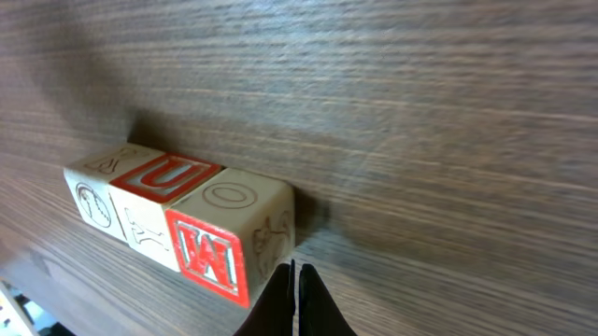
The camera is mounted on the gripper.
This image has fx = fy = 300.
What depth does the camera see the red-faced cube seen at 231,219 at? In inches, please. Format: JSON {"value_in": 3.5}
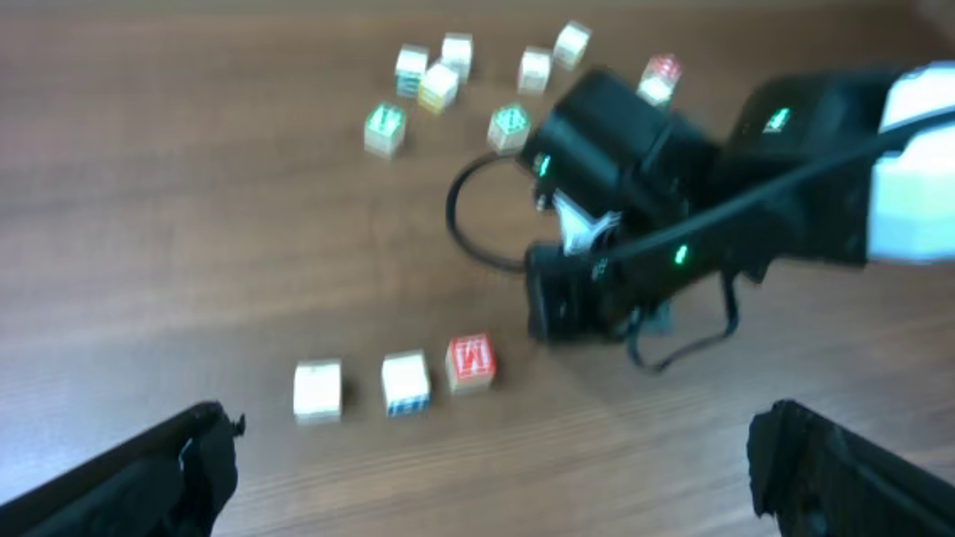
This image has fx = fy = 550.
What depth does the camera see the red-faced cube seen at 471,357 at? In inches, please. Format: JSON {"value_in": 16.2}
